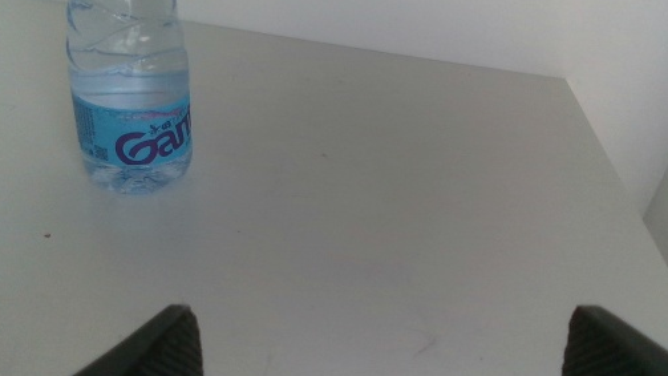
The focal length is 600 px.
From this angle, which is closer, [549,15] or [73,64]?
[73,64]

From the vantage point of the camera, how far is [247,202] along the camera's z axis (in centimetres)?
38.5

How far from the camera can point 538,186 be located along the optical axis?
0.447 m

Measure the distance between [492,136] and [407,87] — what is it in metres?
0.108

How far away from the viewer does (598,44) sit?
0.613 m

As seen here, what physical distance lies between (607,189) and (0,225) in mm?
413

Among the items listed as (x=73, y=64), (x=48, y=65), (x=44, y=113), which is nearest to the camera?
(x=73, y=64)

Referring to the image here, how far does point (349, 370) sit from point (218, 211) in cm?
14.0

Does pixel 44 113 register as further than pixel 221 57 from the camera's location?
No

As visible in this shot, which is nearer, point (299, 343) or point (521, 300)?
point (299, 343)

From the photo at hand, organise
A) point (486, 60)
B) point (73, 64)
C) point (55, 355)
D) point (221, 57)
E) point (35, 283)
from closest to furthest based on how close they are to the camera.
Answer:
1. point (55, 355)
2. point (35, 283)
3. point (73, 64)
4. point (221, 57)
5. point (486, 60)

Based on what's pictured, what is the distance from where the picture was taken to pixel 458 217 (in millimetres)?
400

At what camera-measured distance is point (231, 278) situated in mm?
324

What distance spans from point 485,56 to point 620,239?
28.5 centimetres

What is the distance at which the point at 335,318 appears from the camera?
1.009 ft

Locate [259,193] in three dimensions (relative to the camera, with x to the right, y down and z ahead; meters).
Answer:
(-0.049, 0.003, 0.396)

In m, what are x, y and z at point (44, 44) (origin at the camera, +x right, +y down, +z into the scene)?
(-0.264, -0.131, 0.557)

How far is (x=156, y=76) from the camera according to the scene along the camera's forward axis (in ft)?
1.099

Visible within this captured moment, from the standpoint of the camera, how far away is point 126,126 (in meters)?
0.340

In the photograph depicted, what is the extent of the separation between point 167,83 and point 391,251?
0.532 feet

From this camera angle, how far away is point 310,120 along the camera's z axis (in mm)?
493

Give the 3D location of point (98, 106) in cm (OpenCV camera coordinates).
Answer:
(-12.9, -4.5, 33.4)

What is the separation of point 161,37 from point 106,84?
0.039 metres
